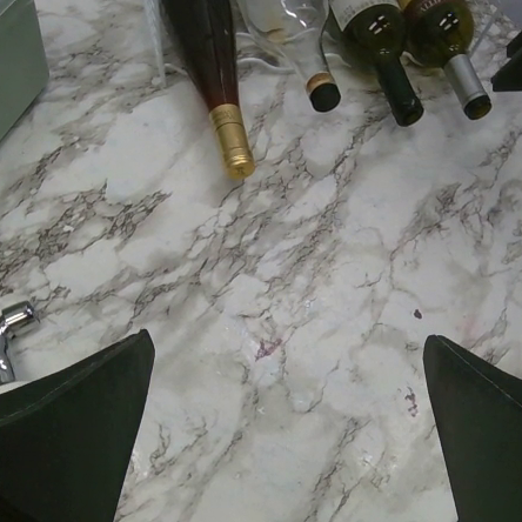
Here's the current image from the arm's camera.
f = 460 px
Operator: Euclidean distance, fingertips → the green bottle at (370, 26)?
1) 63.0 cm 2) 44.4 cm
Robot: 2
